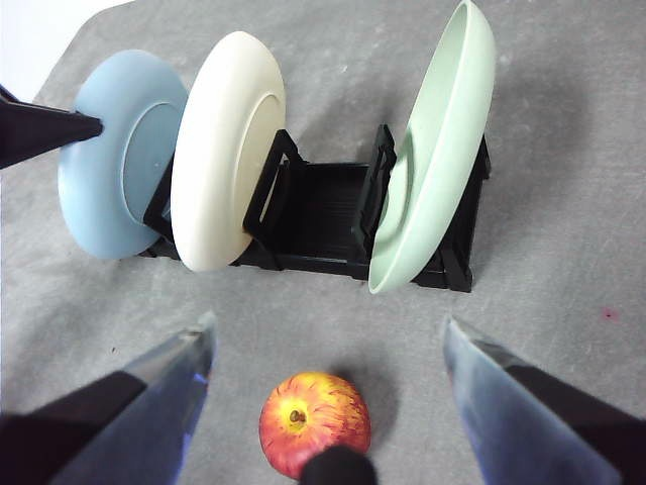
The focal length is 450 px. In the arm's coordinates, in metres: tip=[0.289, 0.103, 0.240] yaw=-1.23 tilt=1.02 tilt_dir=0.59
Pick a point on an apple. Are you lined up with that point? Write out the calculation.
Apple: pixel (315, 411)
Spot straight below the gripper: (449, 456)
Error right in the image ≈ -0.072 m
Error up in the image ≈ 0.019 m
Image right, in the arm's axes = (cos(yaw), sin(yaw)) = (cos(-1.23), sin(-1.23)) = (0.334, -0.942)
Image up, in the arm's axes = (-sin(yaw), cos(yaw)) = (0.942, 0.334)
Move = error right * image right + error up * image up = -0.072 * (0.334, -0.942) + 0.019 * (0.942, 0.334) = (-0.006, 0.074) m
Goal = tip + move = (0.289, 0.103) + (-0.006, 0.074) = (0.283, 0.177) m
Length of the move = sqrt((-0.006)^2 + 0.074^2) = 0.074 m
Lined up (within 0.02 m)? 0.074 >= 0.02, so no
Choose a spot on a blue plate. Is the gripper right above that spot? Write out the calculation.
Blue plate: pixel (111, 172)
Spot straight below the gripper: (449, 456)
Error right in the image ≈ -0.220 m
Error up in the image ≈ 0.198 m
Image right, in the arm's axes = (cos(yaw), sin(yaw)) = (cos(-1.23), sin(-1.23)) = (0.334, -0.942)
Image up, in the arm's axes = (-sin(yaw), cos(yaw)) = (0.942, 0.334)
Move = error right * image right + error up * image up = -0.220 * (0.334, -0.942) + 0.198 * (0.942, 0.334) = (0.113, 0.273) m
Goal = tip + move = (0.289, 0.103) + (0.113, 0.273) = (0.402, 0.376) m
Length of the move = sqrt(0.113^2 + 0.273^2) = 0.295 m
Lined up (within 0.02 m)? 0.295 >= 0.02, so no
